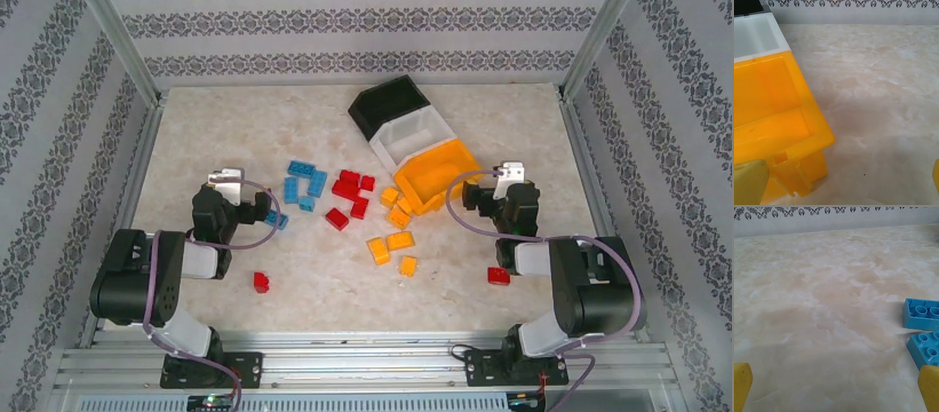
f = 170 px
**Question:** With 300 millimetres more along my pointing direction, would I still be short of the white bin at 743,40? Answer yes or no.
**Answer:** No

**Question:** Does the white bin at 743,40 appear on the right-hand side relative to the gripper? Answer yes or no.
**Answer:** No

